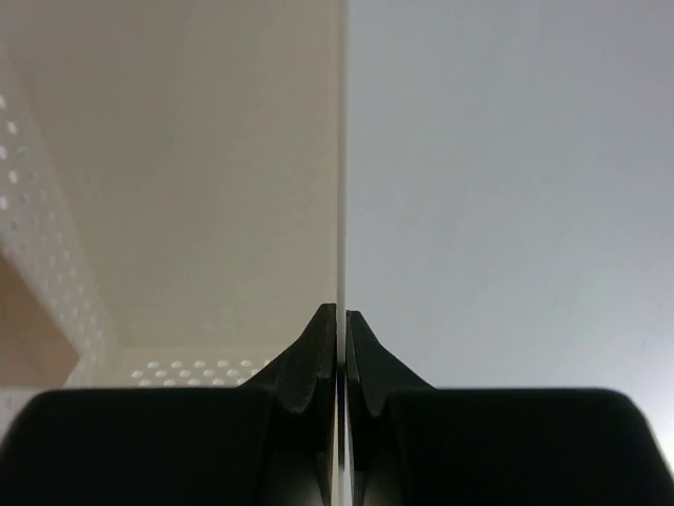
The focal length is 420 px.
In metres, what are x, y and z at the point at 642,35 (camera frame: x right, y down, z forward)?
(0.364, -0.272, 0.501)

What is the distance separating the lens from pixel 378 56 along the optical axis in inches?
21.51

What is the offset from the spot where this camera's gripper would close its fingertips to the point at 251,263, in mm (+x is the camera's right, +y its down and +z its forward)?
(-46, -19, 66)

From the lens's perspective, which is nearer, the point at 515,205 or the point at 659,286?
the point at 515,205

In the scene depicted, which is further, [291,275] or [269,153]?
[291,275]

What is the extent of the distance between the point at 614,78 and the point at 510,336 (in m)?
0.415

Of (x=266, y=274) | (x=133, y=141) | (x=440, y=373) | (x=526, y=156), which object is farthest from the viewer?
(x=440, y=373)

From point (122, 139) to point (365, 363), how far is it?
0.518 feet

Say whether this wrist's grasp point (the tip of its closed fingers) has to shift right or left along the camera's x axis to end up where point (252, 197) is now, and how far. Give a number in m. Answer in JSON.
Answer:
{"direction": "left", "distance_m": 0.041}

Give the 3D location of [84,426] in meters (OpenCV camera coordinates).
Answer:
(-0.020, 0.013, 0.032)

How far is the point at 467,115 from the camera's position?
0.564 m

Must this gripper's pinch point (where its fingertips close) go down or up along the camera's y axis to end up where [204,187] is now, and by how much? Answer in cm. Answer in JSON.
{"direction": "up", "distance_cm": 5.5}

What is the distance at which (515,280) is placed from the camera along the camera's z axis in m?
0.665

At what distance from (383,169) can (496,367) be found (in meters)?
0.414

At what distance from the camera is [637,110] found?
0.542m

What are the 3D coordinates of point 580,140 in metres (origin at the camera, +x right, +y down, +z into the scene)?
(0.322, -0.160, 0.560)

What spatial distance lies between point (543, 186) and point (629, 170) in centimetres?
11.9

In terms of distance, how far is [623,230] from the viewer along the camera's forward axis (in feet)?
2.061

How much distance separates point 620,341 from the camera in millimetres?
728

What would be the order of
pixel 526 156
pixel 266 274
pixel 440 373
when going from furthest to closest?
pixel 440 373
pixel 526 156
pixel 266 274

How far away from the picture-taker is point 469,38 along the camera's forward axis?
53.1 cm

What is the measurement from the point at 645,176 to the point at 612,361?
0.348 metres

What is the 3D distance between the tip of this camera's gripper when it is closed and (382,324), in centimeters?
55.8

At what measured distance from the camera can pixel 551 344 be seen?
722 millimetres

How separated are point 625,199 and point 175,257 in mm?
643

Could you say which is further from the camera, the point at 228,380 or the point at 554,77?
the point at 554,77

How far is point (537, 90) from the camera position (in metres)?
0.539
